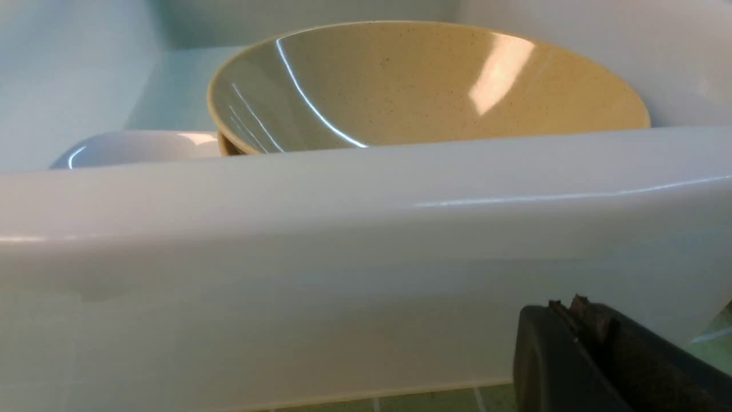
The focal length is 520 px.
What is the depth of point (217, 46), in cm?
60.2
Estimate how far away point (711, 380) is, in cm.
8.0
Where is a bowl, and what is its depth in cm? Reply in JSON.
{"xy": [374, 83], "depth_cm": 35.2}
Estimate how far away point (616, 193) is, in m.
0.14
